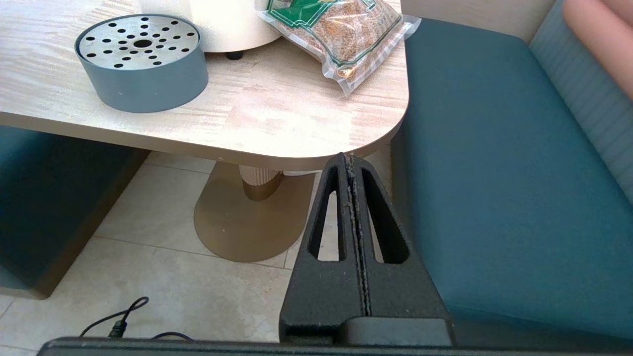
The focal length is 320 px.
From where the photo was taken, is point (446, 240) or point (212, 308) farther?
point (212, 308)

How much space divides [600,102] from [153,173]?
1.405 metres

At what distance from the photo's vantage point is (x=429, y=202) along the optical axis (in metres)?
0.664

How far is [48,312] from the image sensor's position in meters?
0.827

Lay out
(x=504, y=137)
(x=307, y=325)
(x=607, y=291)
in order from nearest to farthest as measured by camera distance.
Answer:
1. (x=307, y=325)
2. (x=607, y=291)
3. (x=504, y=137)

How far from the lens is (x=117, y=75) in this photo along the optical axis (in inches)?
10.95

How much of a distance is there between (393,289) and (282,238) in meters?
0.950

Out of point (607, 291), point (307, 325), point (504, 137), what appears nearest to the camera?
point (307, 325)

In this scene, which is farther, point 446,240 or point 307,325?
point 446,240

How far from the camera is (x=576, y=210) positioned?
0.669m

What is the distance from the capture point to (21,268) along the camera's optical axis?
71.9 centimetres

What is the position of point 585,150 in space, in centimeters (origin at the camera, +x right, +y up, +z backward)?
(67.8, 6.8, -79.3)

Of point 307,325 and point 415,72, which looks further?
point 415,72

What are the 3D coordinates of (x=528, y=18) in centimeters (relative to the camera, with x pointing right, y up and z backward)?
(77.3, 58.5, -115.1)

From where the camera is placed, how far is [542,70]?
1.017m

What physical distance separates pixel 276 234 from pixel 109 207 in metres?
0.541

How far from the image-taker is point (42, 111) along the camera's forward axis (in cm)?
30.6

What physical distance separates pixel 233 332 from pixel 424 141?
697 mm

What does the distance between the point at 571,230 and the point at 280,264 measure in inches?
28.32

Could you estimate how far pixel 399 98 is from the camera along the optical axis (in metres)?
0.365

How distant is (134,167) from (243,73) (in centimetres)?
91.1

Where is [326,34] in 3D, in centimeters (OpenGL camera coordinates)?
(0.9, 16.2, -35.8)

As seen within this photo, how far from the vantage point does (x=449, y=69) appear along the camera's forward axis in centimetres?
98.9
